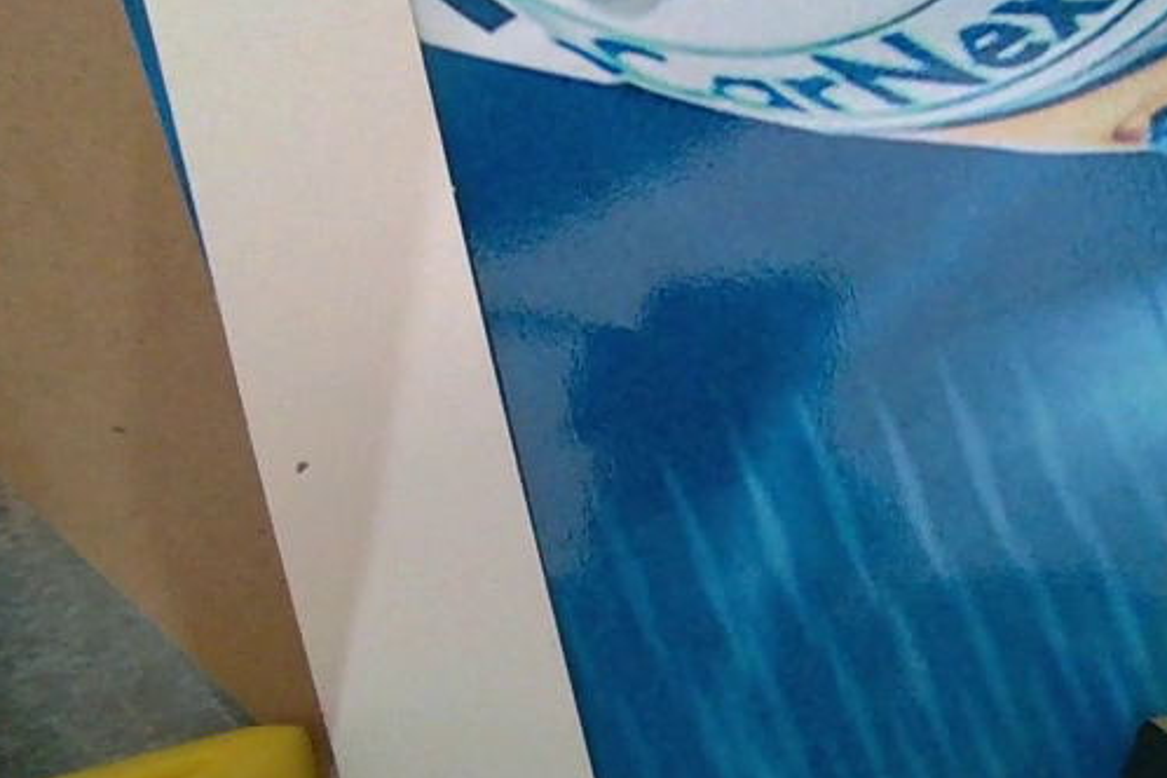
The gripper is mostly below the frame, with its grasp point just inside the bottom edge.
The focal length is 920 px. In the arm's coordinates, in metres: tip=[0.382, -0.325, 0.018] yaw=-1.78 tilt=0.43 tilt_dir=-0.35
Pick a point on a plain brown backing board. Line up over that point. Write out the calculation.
Plain brown backing board: at (106, 401)
Going straight down, the gripper lands at: (724, 768)
Error right in the image ~ -0.061 m
Error up in the image ~ 0.038 m
Image right, in the arm's axes = (cos(yaw), sin(yaw)) = (cos(-1.78), sin(-1.78)) = (-0.208, -0.978)
Image up, in the arm's axes = (-sin(yaw), cos(yaw)) = (0.978, -0.208)
Move = error right * image right + error up * image up = -0.061 * (-0.208, -0.978) + 0.038 * (0.978, -0.208) = (0.050, 0.052) m
New position = tip + move = (0.382, -0.325) + (0.050, 0.052) = (0.432, -0.273) m
Distance to move = sqrt(0.050**2 + 0.052**2) = 0.072 m
Already lined up (within 0.02 m)? 0.072 >= 0.02, so no
